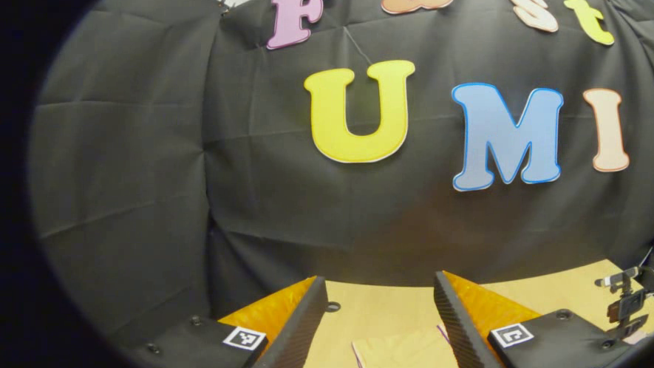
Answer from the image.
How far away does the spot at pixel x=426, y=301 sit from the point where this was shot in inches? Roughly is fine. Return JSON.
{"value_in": 23}
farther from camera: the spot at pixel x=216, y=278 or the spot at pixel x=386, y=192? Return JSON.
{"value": "spot at pixel x=216, y=278"}
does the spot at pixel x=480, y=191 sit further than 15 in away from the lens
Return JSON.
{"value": true}
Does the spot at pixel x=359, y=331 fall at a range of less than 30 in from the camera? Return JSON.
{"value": true}
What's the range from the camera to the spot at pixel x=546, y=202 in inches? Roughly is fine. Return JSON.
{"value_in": 18}
